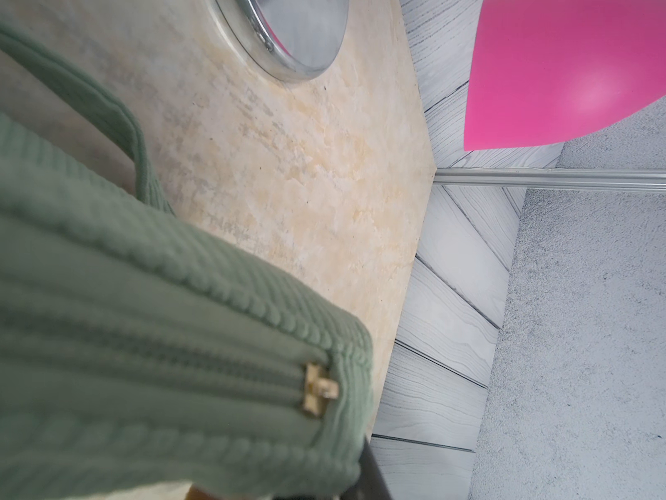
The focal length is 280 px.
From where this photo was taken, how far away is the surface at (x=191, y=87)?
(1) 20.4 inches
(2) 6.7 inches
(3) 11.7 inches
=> (2) 6.7 inches
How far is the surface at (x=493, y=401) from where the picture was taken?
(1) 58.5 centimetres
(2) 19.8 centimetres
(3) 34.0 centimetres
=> (1) 58.5 centimetres
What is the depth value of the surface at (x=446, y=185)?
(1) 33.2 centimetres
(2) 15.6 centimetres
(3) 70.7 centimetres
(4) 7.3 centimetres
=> (3) 70.7 centimetres
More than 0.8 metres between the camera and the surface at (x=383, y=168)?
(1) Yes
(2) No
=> (2) No
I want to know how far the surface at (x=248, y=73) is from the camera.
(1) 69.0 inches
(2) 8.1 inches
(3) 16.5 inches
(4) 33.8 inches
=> (2) 8.1 inches
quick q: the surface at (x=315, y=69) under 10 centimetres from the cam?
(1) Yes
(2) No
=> (2) No
